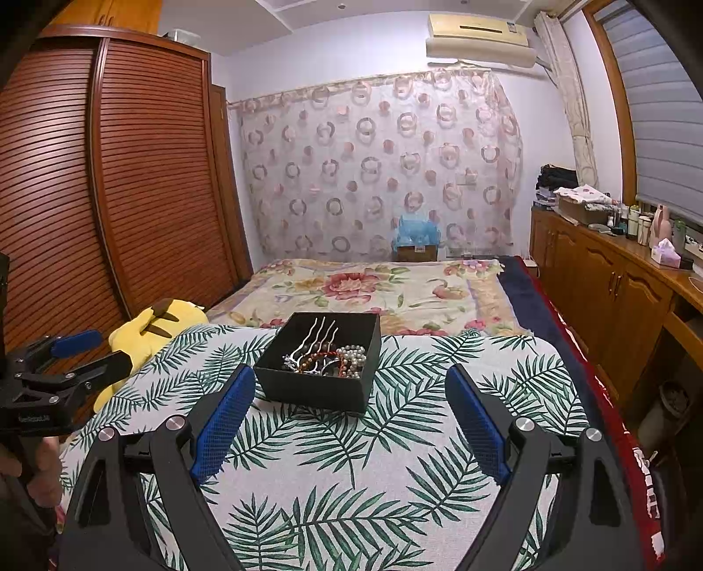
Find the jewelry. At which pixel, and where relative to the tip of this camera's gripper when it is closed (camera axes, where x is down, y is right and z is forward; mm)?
[327, 358], offset (44, -30, 214)

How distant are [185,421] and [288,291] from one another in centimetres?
123.5

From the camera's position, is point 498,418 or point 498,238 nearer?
point 498,418

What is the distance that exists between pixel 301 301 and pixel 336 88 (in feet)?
5.656

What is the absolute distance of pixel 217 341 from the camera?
1.463 feet

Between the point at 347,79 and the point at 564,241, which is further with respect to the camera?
the point at 347,79

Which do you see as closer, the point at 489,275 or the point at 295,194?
the point at 489,275

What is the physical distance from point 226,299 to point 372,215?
1.353m

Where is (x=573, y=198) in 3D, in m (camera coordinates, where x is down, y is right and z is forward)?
(-0.559, 1.278, 1.077)

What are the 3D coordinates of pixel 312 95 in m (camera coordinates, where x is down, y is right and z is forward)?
(-1.606, -0.301, 1.721)

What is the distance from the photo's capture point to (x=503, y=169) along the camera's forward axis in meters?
1.659

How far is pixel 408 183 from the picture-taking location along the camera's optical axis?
192.7cm

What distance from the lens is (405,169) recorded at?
1.886 meters

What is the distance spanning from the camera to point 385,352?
37.1 centimetres

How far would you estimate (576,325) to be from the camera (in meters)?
1.182

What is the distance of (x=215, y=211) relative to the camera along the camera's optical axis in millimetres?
1238

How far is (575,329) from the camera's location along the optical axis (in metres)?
1.188

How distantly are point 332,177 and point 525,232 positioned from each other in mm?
1644
